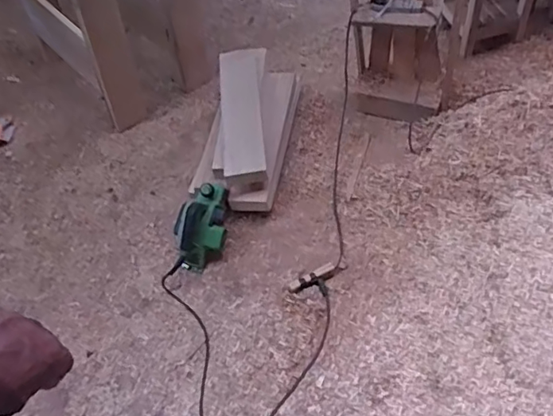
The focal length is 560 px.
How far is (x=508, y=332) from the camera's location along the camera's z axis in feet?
3.878

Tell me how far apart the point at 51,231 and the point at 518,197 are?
1381 mm

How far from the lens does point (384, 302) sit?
1524 mm

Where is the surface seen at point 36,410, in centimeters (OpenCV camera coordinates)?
(-59.5, 50.1, 136.9)

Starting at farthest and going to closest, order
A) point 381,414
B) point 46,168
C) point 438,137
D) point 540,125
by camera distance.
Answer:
point 46,168
point 438,137
point 540,125
point 381,414

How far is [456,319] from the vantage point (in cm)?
134.2

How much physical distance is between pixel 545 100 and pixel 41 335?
56.12 inches

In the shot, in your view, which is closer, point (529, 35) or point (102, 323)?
point (102, 323)

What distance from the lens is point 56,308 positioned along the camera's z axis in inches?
62.02

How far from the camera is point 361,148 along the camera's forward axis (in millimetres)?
1871

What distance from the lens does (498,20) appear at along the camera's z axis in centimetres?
195.2

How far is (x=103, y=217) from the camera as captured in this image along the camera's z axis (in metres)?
1.825

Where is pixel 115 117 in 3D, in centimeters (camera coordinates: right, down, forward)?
(-60.9, -34.2, 209.3)

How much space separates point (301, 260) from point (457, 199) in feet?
1.573

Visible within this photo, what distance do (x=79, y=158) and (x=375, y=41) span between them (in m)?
1.121

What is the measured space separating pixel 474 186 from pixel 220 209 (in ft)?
2.367

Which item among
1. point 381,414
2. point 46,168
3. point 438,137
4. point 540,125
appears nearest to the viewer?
point 381,414

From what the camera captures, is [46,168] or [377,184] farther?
[46,168]

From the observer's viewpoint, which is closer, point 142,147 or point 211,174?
point 211,174

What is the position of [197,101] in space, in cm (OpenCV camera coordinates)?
(-29.8, -40.1, 209.2)

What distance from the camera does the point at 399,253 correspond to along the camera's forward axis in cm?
160.9

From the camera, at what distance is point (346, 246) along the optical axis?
1685 mm

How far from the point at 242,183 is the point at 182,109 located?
572mm
